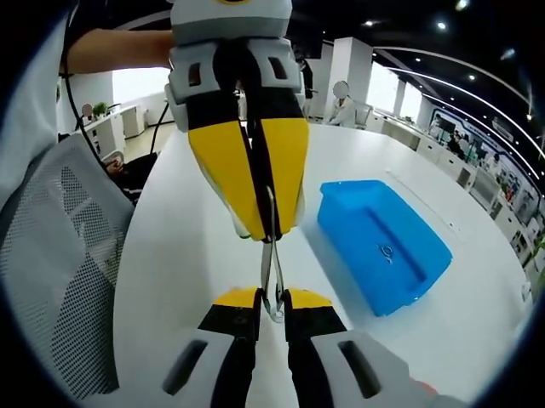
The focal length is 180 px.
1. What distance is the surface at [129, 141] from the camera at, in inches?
~104.6 inches
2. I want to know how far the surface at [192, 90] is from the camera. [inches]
~2.6 inches
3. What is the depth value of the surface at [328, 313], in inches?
~2.9 inches
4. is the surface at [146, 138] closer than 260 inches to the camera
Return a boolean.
true
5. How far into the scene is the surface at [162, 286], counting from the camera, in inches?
~5.6 inches
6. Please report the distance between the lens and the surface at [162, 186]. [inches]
~10.6 inches
